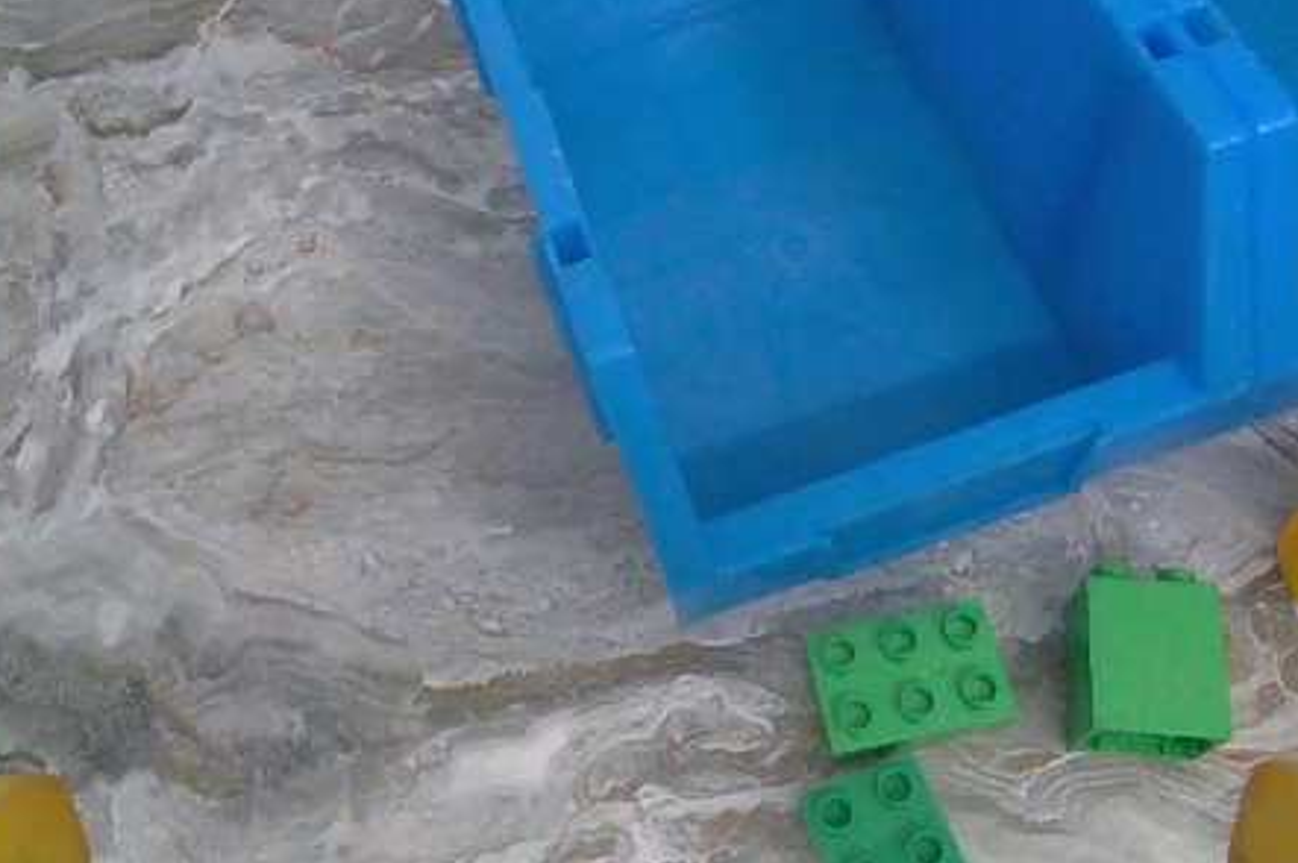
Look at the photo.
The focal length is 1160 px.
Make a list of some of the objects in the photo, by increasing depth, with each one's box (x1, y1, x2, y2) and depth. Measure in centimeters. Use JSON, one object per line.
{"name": "green toy brick", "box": [1063, 567, 1233, 760], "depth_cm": 27.9}
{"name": "green toy brick", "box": [808, 602, 1016, 757], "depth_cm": 29.6}

